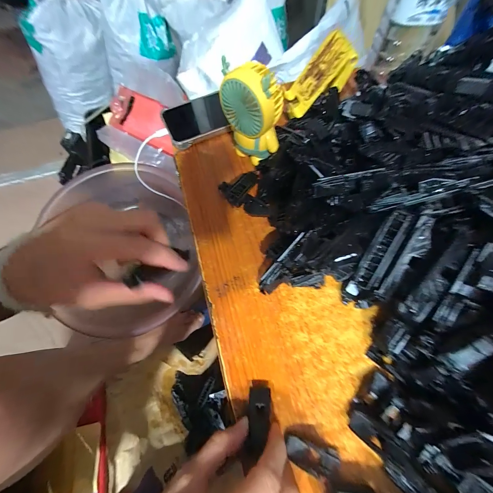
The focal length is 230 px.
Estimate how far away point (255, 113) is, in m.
0.26
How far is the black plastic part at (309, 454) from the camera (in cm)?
18.4
